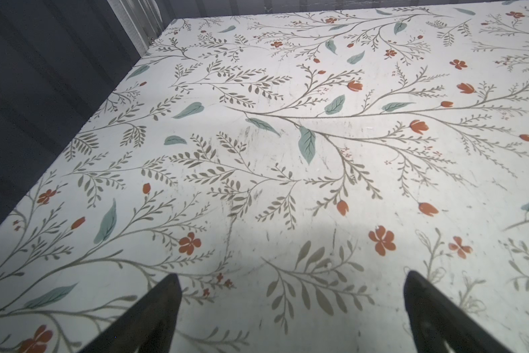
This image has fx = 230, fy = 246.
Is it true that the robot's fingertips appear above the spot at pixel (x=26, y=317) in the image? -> Yes.
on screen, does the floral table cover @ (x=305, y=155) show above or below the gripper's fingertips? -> In the image, the floral table cover @ (x=305, y=155) is above the gripper's fingertips.
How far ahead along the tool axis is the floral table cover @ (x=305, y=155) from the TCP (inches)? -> I'd say 4.2 inches.
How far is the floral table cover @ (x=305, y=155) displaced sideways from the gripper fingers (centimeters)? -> My estimate is 1.2 centimeters to the right.
